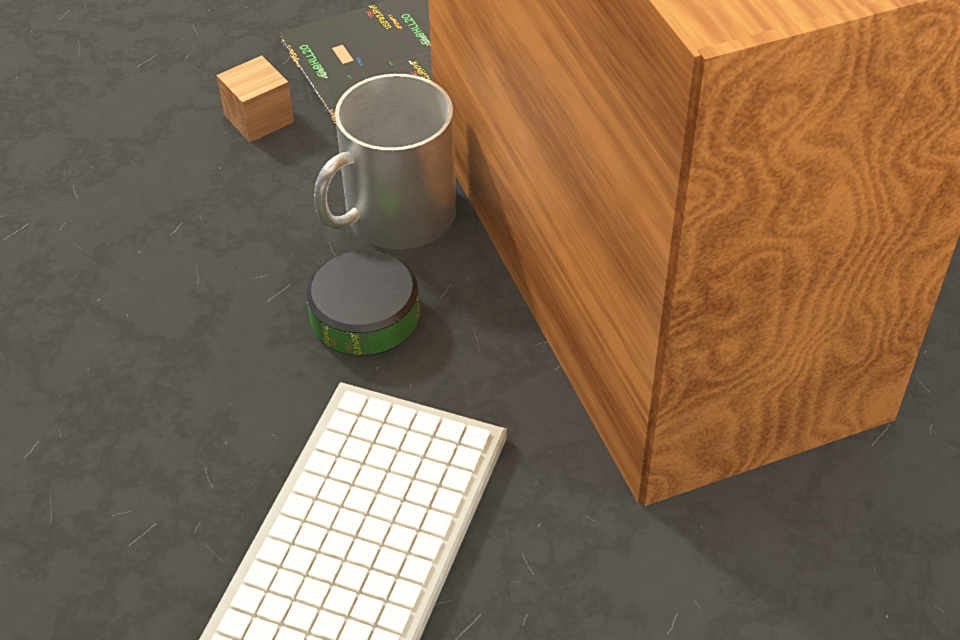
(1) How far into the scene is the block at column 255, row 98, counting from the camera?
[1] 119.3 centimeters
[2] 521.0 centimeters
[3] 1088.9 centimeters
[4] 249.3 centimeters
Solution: [1]
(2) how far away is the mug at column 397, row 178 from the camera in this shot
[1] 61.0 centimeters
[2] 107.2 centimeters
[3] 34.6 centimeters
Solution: [2]
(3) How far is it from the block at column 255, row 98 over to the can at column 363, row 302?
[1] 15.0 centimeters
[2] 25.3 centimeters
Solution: [2]
